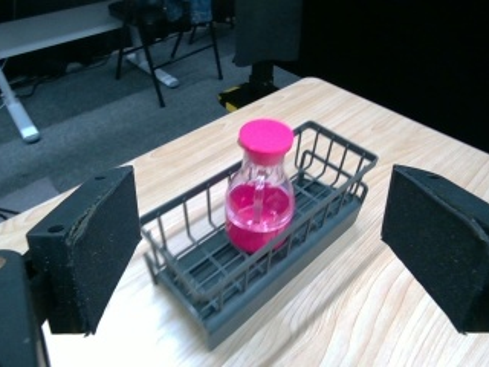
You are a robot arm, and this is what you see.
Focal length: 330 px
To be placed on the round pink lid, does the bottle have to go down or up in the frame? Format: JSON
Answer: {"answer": "up"}
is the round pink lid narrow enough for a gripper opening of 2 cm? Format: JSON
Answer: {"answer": false}
